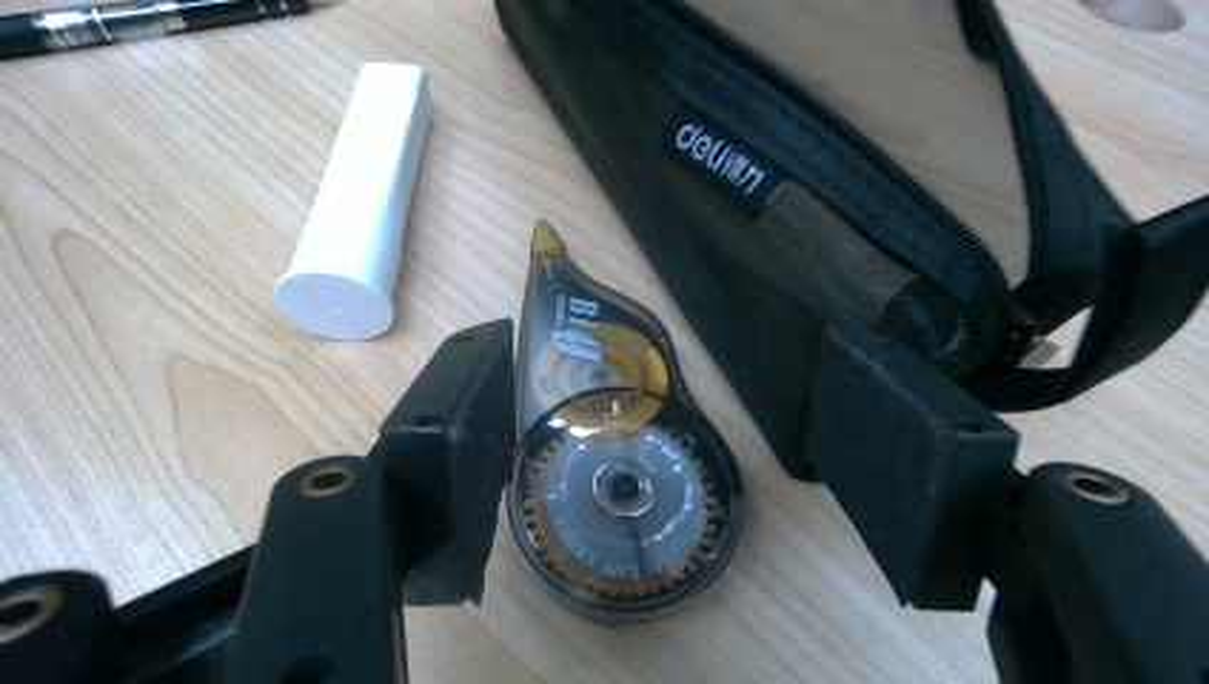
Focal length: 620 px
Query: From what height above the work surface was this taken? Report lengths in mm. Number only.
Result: 137
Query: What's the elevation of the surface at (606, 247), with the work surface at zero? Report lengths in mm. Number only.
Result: 0
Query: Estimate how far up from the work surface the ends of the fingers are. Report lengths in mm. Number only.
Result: 40
